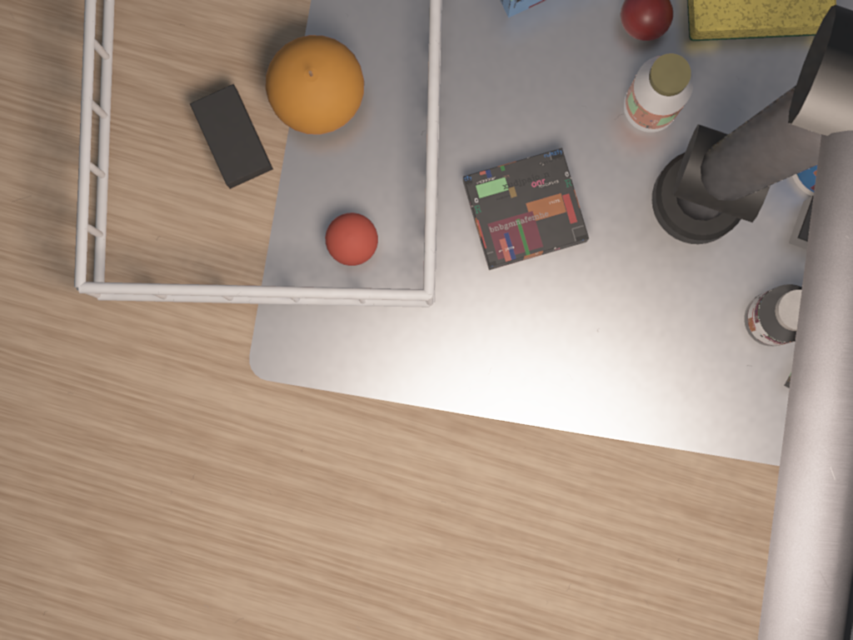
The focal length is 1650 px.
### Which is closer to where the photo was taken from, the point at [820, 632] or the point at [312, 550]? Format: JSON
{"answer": "point at [820, 632]"}

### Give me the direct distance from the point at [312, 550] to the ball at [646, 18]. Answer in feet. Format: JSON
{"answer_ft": 1.7}

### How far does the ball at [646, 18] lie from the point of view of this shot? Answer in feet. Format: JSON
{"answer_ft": 4.3}

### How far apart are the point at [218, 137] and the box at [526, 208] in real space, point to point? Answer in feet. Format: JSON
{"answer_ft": 0.8}

